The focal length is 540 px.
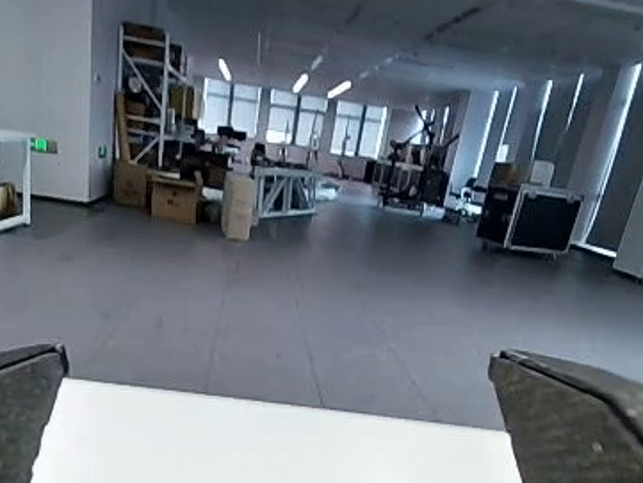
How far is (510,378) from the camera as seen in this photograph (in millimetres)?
91

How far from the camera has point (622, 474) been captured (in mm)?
61

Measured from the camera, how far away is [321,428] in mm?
469

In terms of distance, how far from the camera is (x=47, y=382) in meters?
0.087

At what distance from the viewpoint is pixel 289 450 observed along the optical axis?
1.406ft

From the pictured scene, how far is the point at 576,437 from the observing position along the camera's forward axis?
2.79 inches

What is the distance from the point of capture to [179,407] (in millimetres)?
461

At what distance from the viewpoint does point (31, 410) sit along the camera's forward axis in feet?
0.267
